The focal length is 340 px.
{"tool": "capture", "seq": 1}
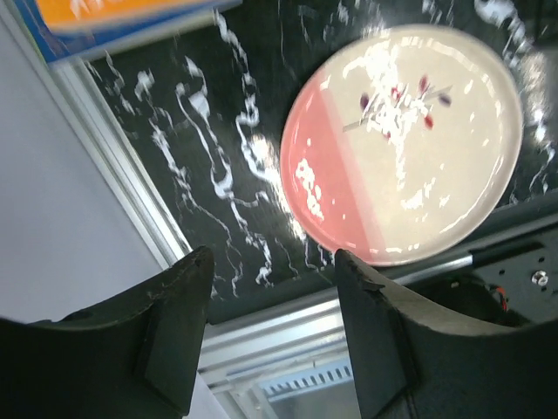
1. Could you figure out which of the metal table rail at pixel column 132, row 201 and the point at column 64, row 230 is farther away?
metal table rail at pixel column 132, row 201
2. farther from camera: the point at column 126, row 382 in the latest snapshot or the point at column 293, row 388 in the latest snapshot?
point at column 293, row 388 in the latest snapshot
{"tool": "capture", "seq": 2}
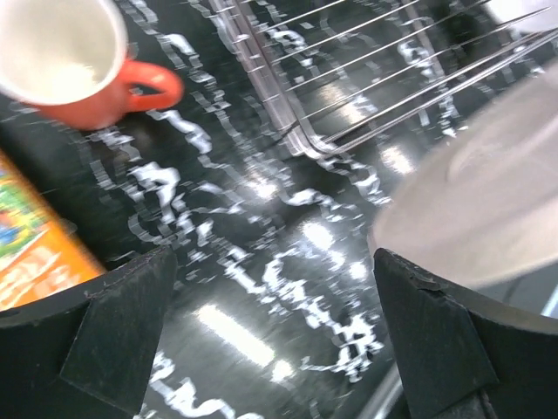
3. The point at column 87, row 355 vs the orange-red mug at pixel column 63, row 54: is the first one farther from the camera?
No.
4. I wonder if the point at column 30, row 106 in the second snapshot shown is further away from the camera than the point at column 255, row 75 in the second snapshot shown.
No.
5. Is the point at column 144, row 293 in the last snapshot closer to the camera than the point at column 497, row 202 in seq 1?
Yes.
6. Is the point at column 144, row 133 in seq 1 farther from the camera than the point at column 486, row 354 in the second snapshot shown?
Yes.
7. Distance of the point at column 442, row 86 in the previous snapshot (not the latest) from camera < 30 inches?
Yes.
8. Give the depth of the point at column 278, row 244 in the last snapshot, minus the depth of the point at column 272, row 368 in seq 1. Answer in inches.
-2.9
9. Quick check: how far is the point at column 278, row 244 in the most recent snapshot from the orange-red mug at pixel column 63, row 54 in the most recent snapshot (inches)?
9.6
